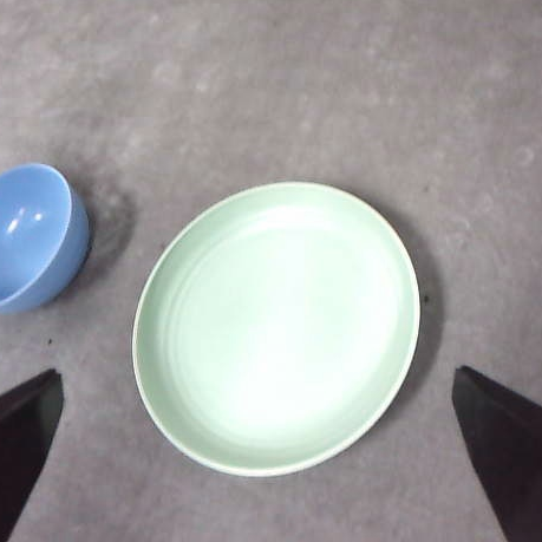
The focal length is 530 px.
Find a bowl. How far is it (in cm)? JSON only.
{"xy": [12, 239], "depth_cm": 49.4}
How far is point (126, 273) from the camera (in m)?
0.442
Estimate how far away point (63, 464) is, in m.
0.389
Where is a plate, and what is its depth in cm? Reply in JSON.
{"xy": [276, 326], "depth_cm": 36.4}
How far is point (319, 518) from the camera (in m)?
0.309
